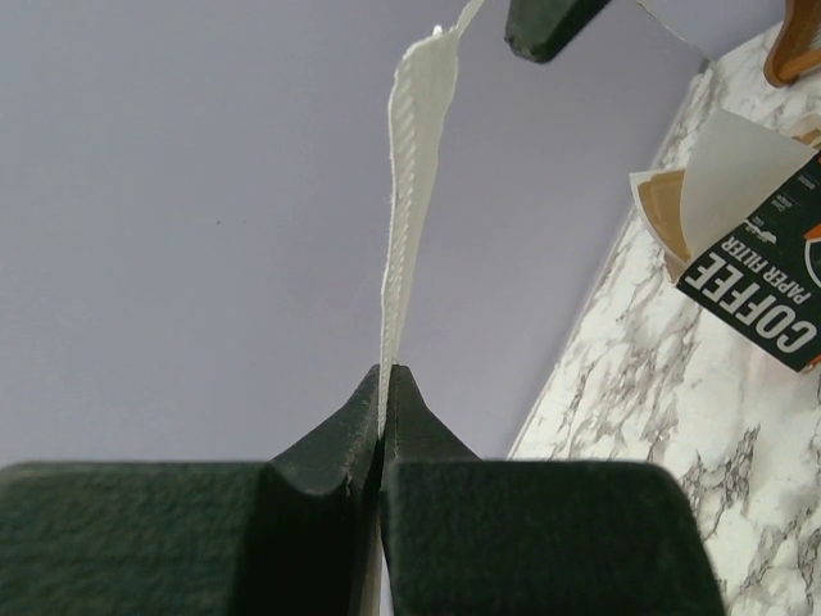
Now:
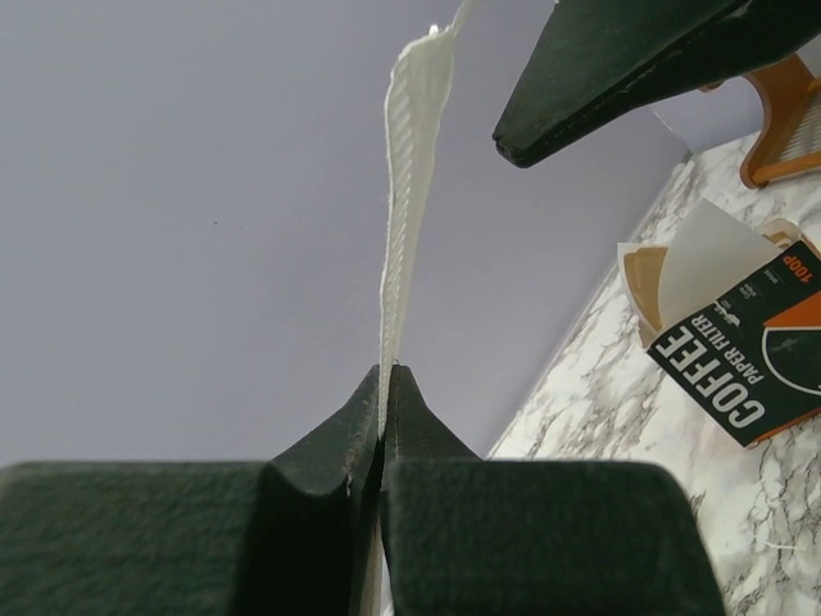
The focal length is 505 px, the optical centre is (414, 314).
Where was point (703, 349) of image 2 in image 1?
[739, 274]
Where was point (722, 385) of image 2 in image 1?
[765, 310]
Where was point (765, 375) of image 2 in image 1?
[812, 292]
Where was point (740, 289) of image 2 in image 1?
[773, 202]
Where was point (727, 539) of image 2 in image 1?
[789, 472]
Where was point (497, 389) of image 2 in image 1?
[530, 345]
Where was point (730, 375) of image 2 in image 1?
[772, 297]
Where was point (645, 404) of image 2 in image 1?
[686, 340]
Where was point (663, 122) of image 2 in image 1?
[674, 33]
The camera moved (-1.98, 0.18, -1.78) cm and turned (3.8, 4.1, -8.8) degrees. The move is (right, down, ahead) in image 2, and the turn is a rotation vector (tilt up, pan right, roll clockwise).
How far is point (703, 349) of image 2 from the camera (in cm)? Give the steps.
In image 1: (739, 274)
Lens distortion: small
With the camera's turn undone = (739, 274) rotated by (-3.8, -4.1, 8.8) degrees = (690, 354)
Shift in x = 690 - 703 = -13 px
Pixels from centre = 690 - 414 = 276 px
Depth = (focal length * move right - pixels from centre * move ahead) / shift = (505 * (-1.98) - 276 * (-1.78)) / (-13) = (-999.9 - (-491.28)) / (-13) = -508.62 / (-13) = 39.1 cm
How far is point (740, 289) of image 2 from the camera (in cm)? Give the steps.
In image 1: (773, 202)
Lens distortion: small
With the camera's turn undone = (773, 202) rotated by (-3.8, -4.1, 8.8) degrees = (728, 291)
Shift in x = 728 - 740 = -12 px
Pixels from centre = 728 - 414 = 314 px
Depth = (focal length * move right - pixels from centre * move ahead) / shift = (505 * (-1.98) - 314 * (-1.78)) / (-12) = (-999.9 - (-558.92)) / (-12) = -440.98 / (-12) = 36.7 cm
